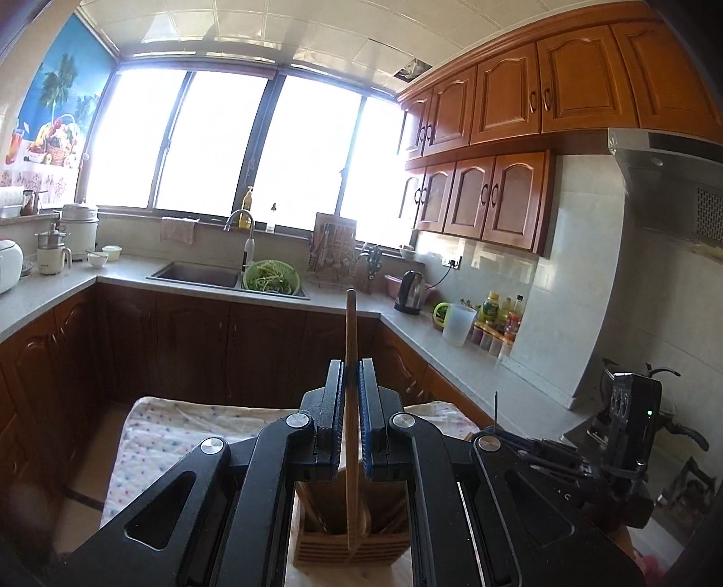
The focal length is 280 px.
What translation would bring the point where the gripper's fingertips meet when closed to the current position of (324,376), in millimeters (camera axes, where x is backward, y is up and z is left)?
(-1269, -381, 121)

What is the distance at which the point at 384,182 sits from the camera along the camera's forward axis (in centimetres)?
196.3

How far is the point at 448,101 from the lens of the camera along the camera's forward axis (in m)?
1.202

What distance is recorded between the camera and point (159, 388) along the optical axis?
1144 millimetres

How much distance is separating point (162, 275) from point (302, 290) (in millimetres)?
757

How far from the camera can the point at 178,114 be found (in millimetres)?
1380

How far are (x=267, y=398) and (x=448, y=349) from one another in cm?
93.0

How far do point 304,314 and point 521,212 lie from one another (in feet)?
3.427

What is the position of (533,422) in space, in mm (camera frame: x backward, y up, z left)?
(-587, -350, -515)

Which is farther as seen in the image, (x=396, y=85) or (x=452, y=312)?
(x=396, y=85)

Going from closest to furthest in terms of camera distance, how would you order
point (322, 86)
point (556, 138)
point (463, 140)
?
point (556, 138), point (463, 140), point (322, 86)

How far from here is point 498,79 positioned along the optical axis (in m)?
0.842

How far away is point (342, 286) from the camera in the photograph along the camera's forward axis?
1714mm

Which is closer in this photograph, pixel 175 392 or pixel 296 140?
pixel 175 392

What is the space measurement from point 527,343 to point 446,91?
1.401m

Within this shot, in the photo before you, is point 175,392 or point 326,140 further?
point 326,140

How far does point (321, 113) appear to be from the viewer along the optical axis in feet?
5.560

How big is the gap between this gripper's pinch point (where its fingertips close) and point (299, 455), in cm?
6.3

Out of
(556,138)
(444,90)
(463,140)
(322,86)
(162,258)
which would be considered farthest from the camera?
(322,86)

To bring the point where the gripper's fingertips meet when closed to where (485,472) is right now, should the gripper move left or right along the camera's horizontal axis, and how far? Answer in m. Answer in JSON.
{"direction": "right", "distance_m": 0.036}

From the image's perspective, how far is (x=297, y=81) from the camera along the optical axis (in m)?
1.565

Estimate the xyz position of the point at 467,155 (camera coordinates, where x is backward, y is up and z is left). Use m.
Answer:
(-1.180, 0.707, -0.604)

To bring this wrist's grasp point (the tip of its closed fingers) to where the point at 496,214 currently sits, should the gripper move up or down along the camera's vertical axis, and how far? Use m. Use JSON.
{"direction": "up", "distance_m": 0.388}

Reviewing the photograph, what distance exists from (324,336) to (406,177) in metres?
1.255

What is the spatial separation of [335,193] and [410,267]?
0.780 m

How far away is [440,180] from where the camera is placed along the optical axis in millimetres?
1459

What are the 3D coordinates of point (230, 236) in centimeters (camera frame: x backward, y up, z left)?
(-156.2, 36.4, 70.9)
